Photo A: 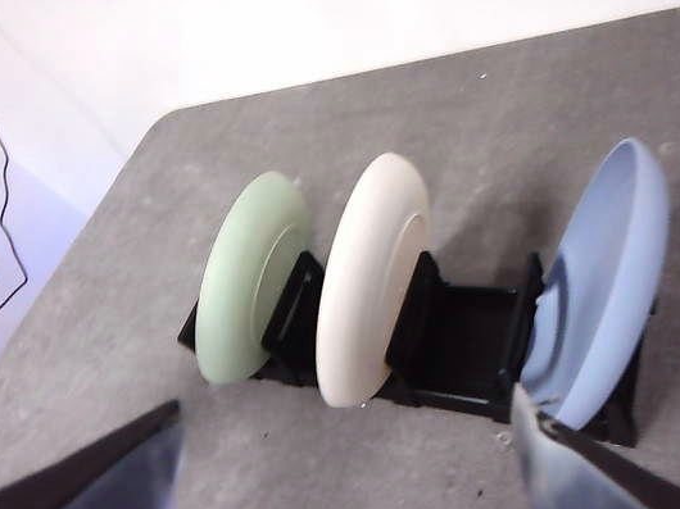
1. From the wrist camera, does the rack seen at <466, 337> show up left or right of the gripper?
right
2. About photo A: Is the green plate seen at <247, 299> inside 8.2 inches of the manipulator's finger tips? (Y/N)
N
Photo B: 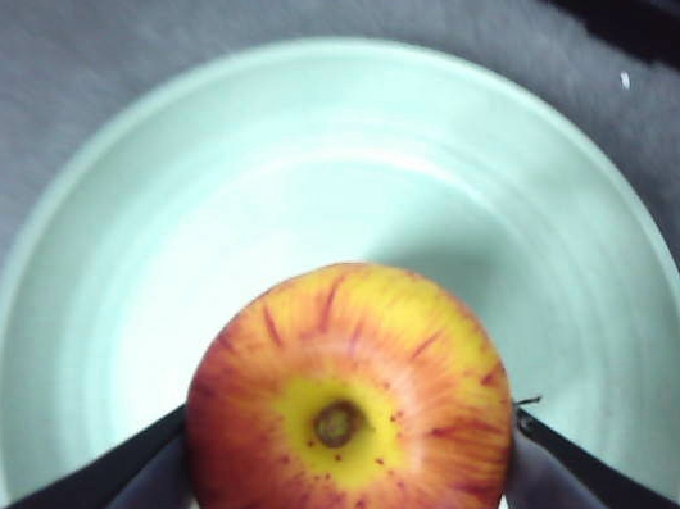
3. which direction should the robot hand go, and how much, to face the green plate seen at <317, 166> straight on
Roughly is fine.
left 0 inches, up 2 inches
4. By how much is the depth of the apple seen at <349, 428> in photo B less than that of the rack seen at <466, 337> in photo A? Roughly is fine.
15 inches
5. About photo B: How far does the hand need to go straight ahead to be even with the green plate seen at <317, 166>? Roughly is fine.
3 inches
